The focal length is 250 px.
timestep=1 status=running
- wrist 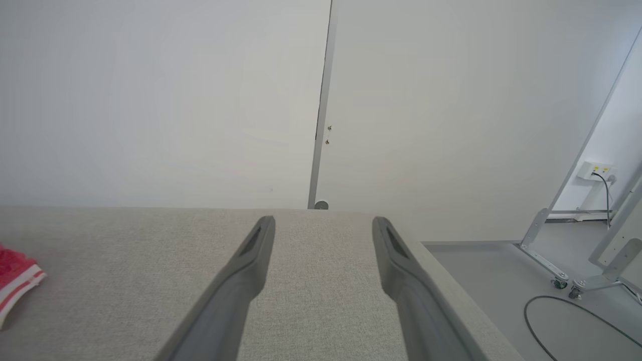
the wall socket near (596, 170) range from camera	1347 millimetres
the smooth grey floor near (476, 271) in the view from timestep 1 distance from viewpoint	978 millimetres
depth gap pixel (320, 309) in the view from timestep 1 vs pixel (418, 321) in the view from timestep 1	191 millimetres
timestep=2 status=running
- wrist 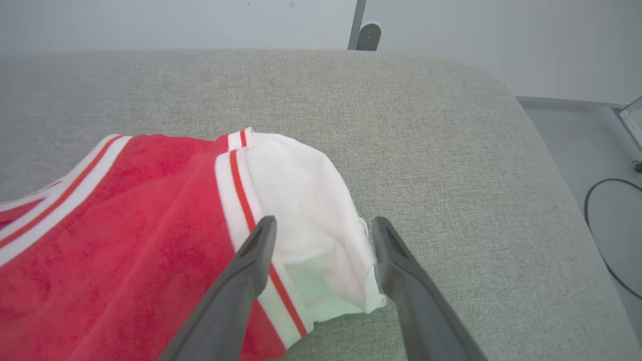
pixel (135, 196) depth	126 millimetres
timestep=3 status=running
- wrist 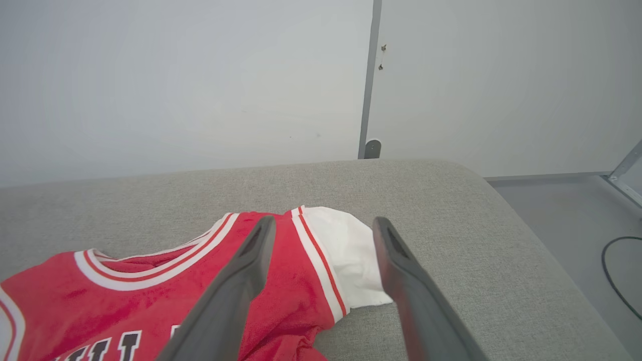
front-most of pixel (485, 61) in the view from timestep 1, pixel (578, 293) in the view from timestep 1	pixel (485, 61) in the view from timestep 1
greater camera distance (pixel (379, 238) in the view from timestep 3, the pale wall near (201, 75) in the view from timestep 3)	the pale wall near (201, 75) in the view from timestep 3
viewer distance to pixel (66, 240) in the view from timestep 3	276 millimetres
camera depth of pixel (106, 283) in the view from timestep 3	210 millimetres
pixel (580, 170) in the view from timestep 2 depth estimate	720 millimetres
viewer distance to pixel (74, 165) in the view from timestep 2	160 millimetres
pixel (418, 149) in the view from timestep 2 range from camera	202 millimetres
